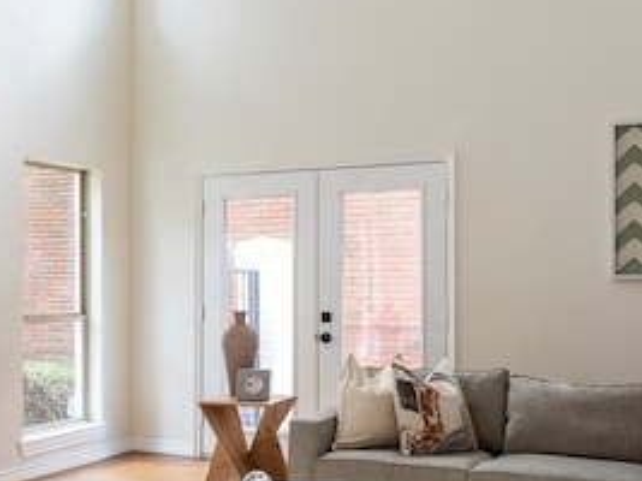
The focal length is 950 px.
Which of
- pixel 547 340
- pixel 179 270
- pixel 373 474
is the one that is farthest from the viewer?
pixel 179 270

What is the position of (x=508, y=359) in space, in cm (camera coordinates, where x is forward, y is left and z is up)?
(554, -107, -68)

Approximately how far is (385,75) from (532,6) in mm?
961

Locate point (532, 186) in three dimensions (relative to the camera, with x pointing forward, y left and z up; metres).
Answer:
(5.51, -1.21, 0.31)

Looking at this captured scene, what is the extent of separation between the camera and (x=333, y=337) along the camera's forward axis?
6019mm

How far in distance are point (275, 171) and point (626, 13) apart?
2319mm

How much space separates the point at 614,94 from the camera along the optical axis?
5.34m

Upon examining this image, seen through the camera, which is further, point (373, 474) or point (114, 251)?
point (114, 251)

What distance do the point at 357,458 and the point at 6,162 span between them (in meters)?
2.80

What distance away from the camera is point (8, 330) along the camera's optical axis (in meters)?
5.65

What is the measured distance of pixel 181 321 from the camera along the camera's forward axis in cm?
651

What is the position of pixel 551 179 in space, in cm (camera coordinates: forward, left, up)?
(547, -131, 35)

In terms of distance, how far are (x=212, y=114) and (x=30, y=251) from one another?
1520 millimetres

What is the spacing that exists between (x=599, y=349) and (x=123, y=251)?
3.24m

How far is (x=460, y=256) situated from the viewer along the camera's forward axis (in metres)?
5.68

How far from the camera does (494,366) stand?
557cm

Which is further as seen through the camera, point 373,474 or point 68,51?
point 68,51

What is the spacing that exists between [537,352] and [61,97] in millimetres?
3342

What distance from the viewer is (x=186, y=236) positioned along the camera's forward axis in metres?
6.50

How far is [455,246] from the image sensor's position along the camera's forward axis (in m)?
5.68

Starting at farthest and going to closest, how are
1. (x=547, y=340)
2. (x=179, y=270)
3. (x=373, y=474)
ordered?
(x=179, y=270), (x=547, y=340), (x=373, y=474)

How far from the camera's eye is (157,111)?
662 centimetres
